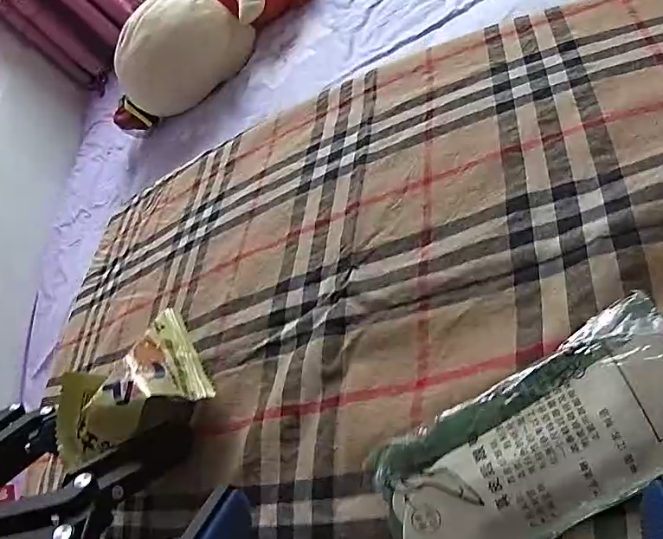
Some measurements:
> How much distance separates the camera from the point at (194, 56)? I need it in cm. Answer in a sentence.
It's roughly 99.3 cm from the lens.
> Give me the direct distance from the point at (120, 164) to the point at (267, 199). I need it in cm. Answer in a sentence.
It's about 107.4 cm.
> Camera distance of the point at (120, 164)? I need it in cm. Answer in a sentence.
I'd estimate 120.5 cm.
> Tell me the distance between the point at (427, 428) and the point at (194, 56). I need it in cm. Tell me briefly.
Best guess: 102.2 cm.
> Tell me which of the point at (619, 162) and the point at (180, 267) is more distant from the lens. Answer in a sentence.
It would be the point at (180, 267).
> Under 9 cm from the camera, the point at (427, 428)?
No.
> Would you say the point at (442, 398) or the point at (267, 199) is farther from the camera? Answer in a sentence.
It would be the point at (267, 199).
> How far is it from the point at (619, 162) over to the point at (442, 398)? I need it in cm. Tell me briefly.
Straight line: 9.6 cm.
